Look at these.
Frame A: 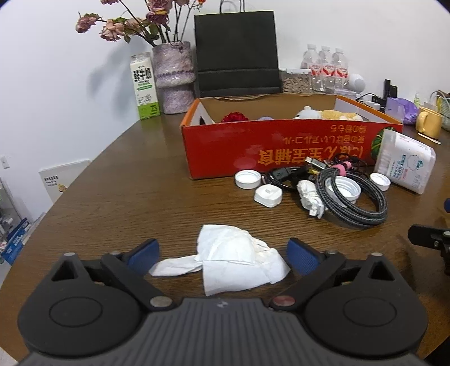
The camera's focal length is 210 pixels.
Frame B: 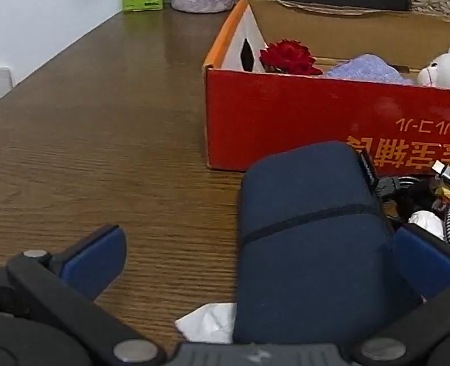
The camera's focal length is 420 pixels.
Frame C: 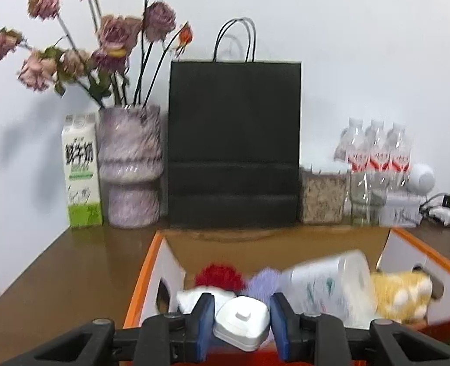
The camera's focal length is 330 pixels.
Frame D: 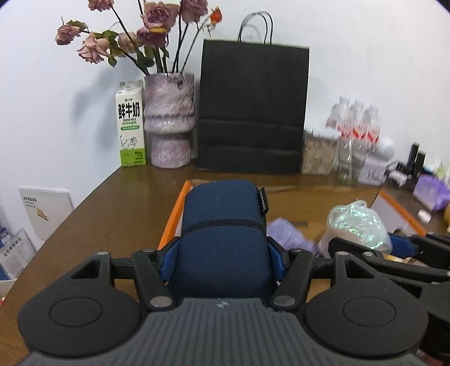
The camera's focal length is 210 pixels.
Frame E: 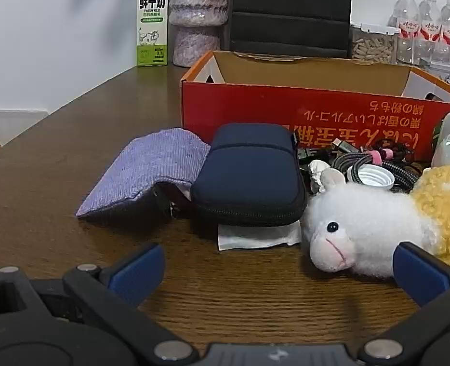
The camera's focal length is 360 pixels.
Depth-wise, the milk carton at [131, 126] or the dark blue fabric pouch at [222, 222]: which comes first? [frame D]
The dark blue fabric pouch.
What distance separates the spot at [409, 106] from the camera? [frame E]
32 centimetres.
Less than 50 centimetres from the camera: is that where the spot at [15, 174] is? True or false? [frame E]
True.
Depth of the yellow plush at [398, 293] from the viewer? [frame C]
28 centimetres.
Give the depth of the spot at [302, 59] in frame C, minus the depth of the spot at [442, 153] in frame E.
44 centimetres.
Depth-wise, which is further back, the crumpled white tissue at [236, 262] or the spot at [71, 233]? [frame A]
The spot at [71, 233].
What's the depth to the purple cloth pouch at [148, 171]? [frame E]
22 centimetres.
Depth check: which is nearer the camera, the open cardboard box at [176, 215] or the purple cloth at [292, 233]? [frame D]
The open cardboard box.
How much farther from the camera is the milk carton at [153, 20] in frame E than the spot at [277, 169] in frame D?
24 centimetres.
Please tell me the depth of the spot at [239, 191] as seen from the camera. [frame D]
15 centimetres.
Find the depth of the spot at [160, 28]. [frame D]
31 centimetres.
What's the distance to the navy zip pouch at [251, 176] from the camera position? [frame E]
24 centimetres.
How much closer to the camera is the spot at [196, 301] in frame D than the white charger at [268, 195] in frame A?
16 centimetres.
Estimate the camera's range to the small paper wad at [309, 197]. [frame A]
19 centimetres.
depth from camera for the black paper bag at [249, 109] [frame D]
47 centimetres.
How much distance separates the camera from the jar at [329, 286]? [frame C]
28 centimetres.
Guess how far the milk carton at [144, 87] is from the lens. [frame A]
62 centimetres.
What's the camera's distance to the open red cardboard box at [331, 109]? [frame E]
33 centimetres.
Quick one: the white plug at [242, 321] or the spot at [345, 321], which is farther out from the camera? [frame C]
The spot at [345, 321].
